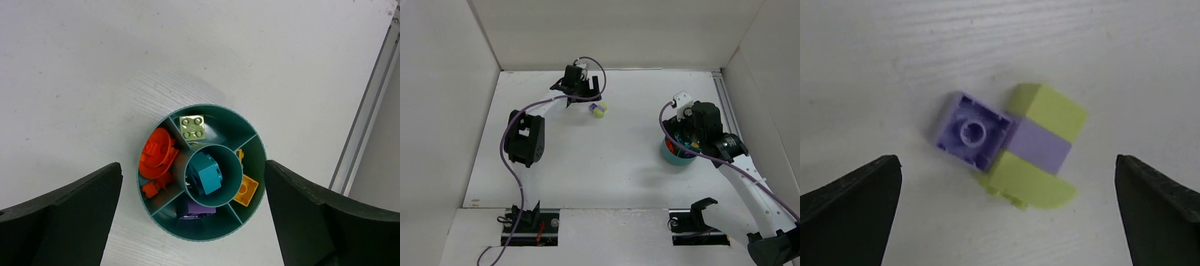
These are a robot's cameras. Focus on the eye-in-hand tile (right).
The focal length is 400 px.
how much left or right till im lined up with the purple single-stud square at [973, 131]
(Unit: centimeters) 1.8 centimeters to the left, more or less.
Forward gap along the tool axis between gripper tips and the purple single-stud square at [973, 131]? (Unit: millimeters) I'd say 45 millimeters.
